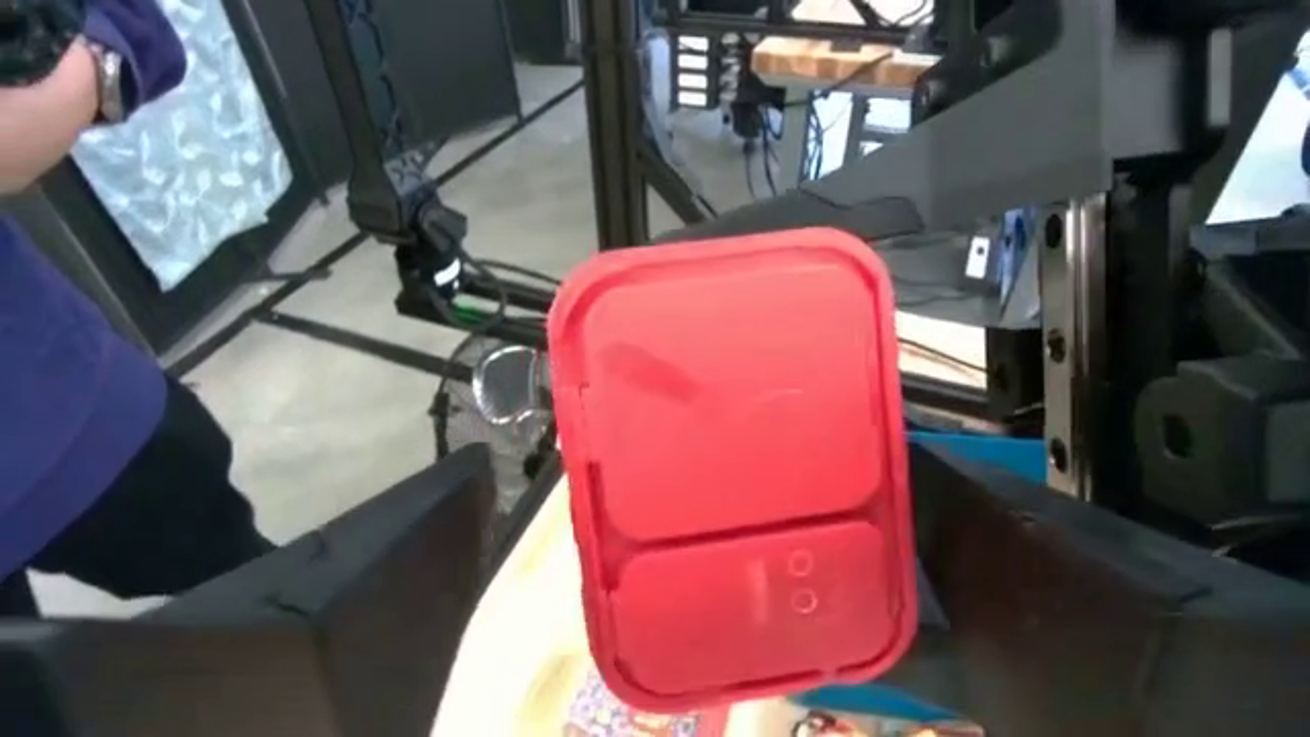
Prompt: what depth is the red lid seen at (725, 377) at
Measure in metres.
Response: Depth: 0.086 metres.

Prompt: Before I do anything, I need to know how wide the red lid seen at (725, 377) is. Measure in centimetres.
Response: 4.5 centimetres, roughly.

